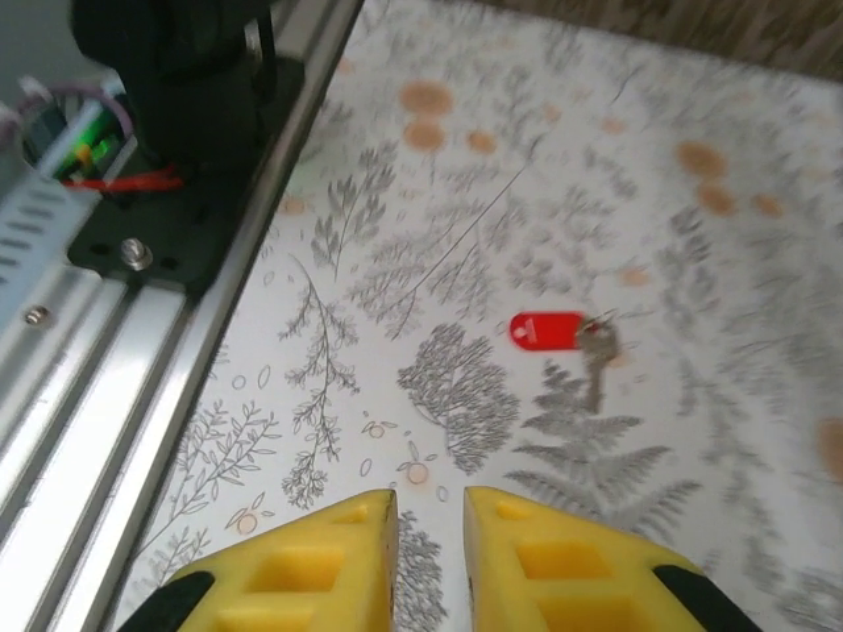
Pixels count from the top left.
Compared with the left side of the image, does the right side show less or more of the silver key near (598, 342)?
More.
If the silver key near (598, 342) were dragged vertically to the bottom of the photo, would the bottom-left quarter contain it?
No.
